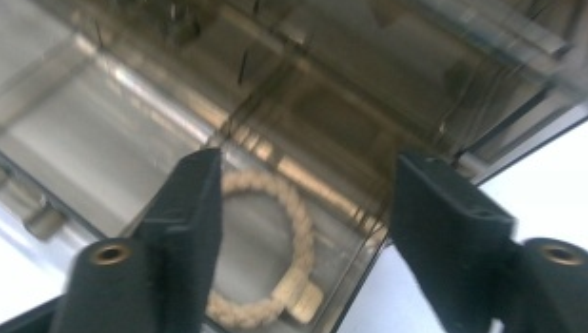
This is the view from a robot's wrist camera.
- What's the as-the-crow-flies distance from point [80, 19] to point [271, 193], in m?
- 0.11 m
- If I'm looking through this camera, how far away is point [156, 10], in m?
- 0.13 m
- Is it point [80, 19] or point [482, 44] that's farther from the camera?
- point [80, 19]
- I'd like the distance from the camera to point [124, 204]. In m, please.
- 0.15 m
- I'd like to know which is nearer the camera: point [271, 193] or point [579, 208].
- point [271, 193]
- Straight-line distance, point [156, 10] to point [579, 208], in m?
- 0.21 m
